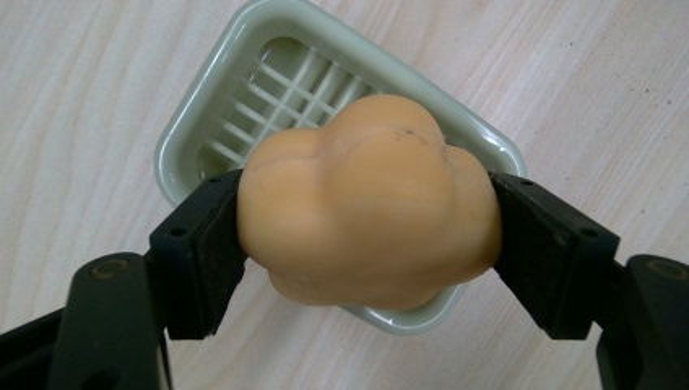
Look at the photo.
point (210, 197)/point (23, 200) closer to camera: point (210, 197)
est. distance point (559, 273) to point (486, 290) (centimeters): 10.0
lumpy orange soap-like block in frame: yes
